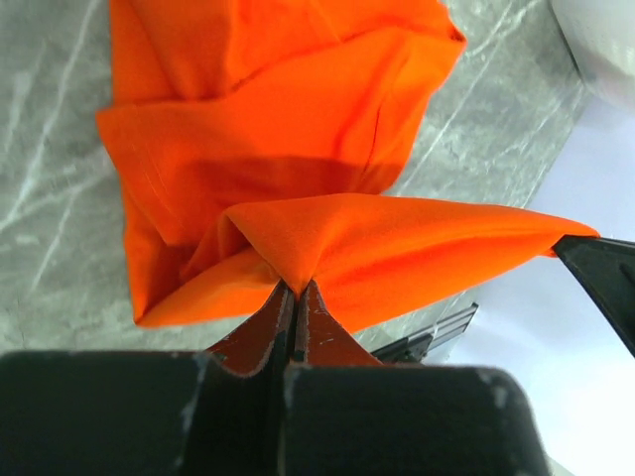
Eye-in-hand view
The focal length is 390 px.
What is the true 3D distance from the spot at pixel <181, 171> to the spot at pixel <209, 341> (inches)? Roughly 6.2 in.
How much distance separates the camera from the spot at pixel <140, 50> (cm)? Roughly 17.2 cm.
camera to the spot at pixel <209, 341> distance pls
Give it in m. Roughly 0.312 m.
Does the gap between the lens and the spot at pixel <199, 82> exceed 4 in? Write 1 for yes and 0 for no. 1
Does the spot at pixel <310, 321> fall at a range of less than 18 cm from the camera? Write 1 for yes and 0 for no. 1
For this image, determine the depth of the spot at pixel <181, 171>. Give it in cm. Roughly 20.8 cm.
